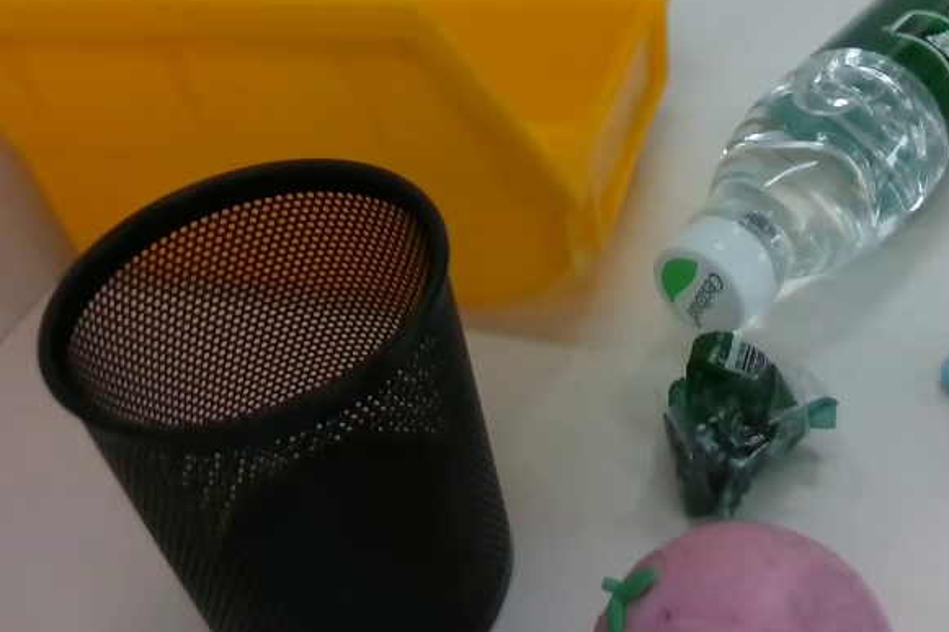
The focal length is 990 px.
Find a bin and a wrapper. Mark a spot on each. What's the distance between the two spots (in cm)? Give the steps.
Bin: pixel (361, 53), depth ≈ 27.1 cm
Wrapper: pixel (734, 422), depth ≈ 25.5 cm
Offset in the image plane ≈ 13.8 cm
Depth offset = 27.1 - 25.5 = 1.6 cm
Distance = √(offset in the image plane² + depth offset²) = √(13.8² + 1.6²) = 13.9 cm
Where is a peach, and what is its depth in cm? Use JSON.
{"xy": [745, 591], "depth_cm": 18.6}
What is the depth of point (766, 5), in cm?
47.8
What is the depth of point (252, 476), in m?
0.179
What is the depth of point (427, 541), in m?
0.215
